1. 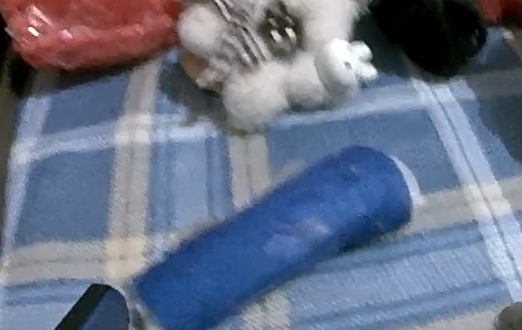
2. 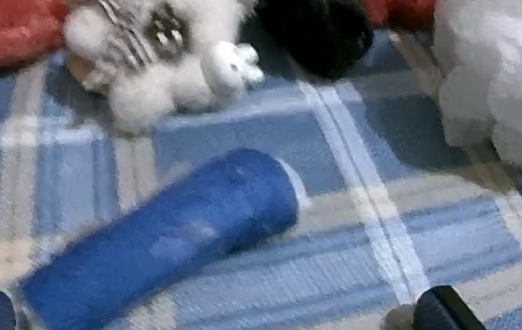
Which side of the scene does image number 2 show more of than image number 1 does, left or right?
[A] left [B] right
B

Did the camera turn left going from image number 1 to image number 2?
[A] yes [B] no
B

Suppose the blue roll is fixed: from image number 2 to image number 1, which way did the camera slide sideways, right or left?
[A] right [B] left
B

